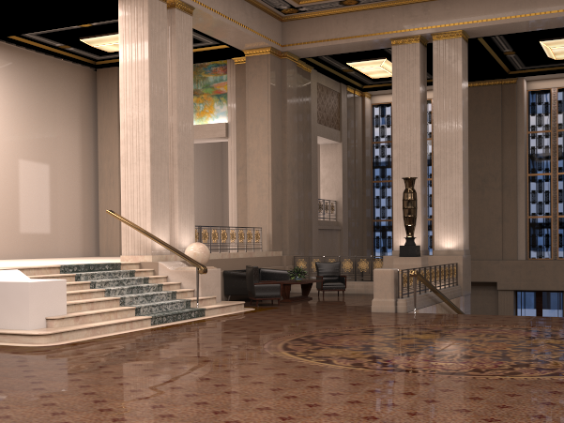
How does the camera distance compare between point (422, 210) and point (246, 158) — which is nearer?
point (422, 210)

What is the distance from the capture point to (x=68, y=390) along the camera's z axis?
7304mm

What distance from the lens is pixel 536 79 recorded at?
87.2 ft

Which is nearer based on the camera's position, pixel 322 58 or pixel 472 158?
pixel 322 58

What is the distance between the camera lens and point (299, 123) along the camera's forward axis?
23.2 m

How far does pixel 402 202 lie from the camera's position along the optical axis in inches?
817

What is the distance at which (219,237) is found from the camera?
62.6 ft

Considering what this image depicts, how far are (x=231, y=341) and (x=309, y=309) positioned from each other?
549 centimetres

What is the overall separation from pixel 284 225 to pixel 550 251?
946 centimetres

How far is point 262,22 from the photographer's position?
2089 cm

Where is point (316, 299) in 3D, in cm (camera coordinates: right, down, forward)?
(79, 203, 1894)

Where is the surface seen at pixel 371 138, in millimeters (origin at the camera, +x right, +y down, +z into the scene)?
(3046, -2496, 28748)

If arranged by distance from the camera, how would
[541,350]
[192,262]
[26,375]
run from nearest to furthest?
[26,375], [541,350], [192,262]

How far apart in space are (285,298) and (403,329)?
19.9ft

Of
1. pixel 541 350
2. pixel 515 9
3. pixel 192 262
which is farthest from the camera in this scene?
pixel 515 9

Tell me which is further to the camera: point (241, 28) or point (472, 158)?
point (472, 158)

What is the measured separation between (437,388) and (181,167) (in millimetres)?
10806

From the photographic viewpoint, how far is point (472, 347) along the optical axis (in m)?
10.3

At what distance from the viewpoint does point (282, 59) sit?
22171mm

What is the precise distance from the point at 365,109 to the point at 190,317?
1552 centimetres

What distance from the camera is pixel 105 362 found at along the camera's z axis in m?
9.06

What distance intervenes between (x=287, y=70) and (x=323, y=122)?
338 centimetres

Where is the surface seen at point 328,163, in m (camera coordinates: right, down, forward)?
(1.49, -1.52, 26.63)
